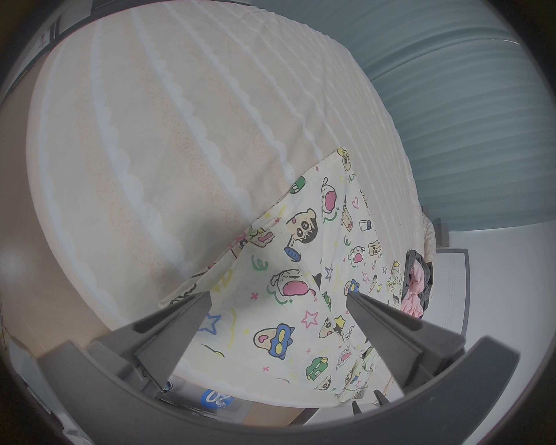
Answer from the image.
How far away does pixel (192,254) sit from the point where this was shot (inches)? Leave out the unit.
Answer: 4.5
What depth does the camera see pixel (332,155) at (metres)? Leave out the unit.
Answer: 0.228
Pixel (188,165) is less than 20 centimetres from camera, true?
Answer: Yes.
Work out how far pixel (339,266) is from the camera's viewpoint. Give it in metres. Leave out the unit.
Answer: 0.224
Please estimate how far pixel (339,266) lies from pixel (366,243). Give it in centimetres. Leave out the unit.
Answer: 10.7
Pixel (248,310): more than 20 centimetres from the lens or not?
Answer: No.
